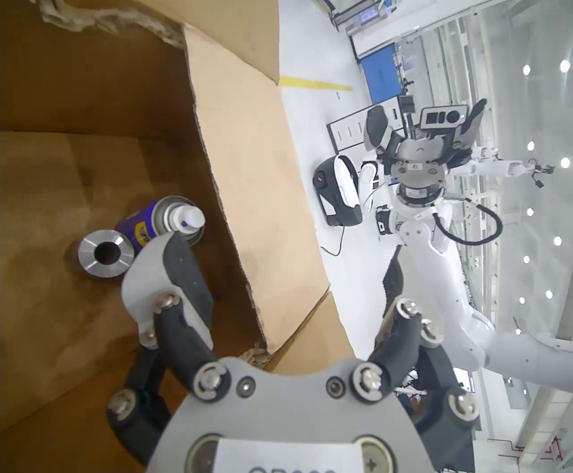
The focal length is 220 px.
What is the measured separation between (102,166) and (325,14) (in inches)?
207.82

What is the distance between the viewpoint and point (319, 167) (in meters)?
2.094

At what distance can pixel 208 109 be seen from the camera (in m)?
0.137

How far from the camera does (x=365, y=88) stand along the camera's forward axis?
5862 mm

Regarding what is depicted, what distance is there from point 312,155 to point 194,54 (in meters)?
2.228

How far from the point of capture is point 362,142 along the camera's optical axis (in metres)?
2.642

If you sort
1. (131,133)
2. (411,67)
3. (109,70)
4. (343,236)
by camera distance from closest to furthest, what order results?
(109,70) → (131,133) → (343,236) → (411,67)

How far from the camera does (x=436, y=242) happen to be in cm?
38.3

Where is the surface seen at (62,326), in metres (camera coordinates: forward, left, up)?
(0.167, 0.195, -0.076)

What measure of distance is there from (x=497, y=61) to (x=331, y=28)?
5.110m

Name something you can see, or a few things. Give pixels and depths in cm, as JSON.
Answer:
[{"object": "short metal cylinder", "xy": [105, 252], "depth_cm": 16.9}, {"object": "blue spray can", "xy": [154, 219], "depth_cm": 15.7}]

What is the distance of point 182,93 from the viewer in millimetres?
178

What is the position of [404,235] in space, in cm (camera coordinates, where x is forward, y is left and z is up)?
(39.7, -21.0, 0.1)

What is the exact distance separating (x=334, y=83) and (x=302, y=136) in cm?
204.1

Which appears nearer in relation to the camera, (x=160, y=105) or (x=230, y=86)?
(x=230, y=86)

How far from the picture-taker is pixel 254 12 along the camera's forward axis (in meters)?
0.169

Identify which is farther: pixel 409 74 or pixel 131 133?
pixel 409 74

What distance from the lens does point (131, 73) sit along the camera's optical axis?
0.456ft
